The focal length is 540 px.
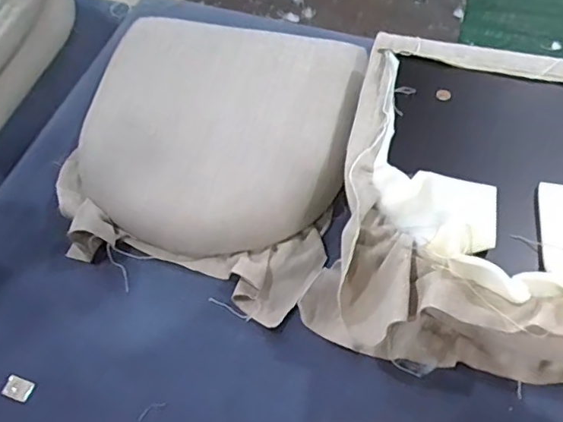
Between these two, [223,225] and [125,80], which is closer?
[223,225]

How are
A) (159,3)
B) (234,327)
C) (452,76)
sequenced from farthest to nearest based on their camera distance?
(159,3)
(452,76)
(234,327)

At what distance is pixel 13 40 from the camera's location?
36.38 inches

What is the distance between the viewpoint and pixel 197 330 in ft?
2.478

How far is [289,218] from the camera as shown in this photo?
822mm

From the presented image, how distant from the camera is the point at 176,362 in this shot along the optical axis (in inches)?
28.60

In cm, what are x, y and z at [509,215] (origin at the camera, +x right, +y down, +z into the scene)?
(28.2, 0.6, 68.0)

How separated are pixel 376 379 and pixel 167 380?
10.75 inches

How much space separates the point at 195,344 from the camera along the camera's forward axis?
29.17 inches

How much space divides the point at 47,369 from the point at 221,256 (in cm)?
28.4

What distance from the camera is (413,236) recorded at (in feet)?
2.155

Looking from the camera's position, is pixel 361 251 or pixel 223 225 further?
pixel 223 225

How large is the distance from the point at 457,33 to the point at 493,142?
1.645 metres

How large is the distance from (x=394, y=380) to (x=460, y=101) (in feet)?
1.355

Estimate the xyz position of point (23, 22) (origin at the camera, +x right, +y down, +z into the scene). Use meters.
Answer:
(-0.448, -0.328, 0.931)

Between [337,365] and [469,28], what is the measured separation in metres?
1.885

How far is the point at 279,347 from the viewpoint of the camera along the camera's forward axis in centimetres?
73.7

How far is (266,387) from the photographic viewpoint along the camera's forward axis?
0.722 meters

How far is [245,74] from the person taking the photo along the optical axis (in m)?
0.912

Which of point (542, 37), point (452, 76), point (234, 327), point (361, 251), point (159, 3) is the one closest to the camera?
point (361, 251)

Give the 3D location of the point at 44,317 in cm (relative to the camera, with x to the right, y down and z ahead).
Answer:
(-34.4, 15.5, 78.4)

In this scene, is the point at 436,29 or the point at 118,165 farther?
the point at 436,29

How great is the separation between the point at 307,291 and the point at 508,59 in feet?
1.594
